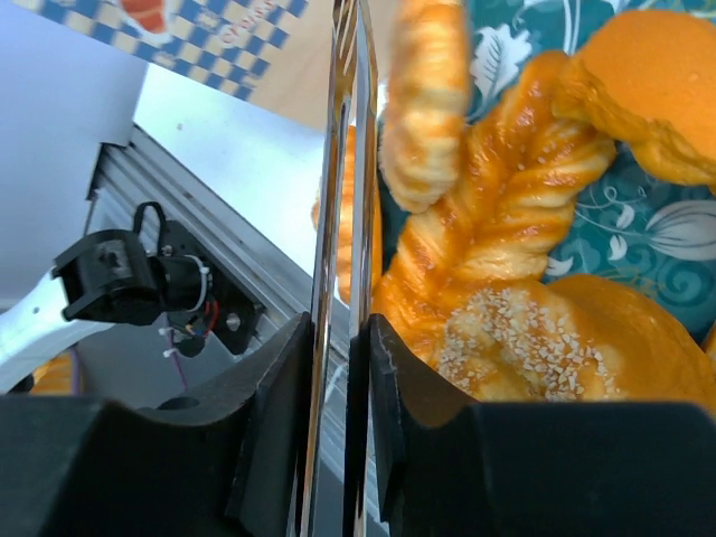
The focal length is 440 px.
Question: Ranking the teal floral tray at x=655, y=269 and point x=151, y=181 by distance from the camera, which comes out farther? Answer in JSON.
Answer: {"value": "point x=151, y=181"}

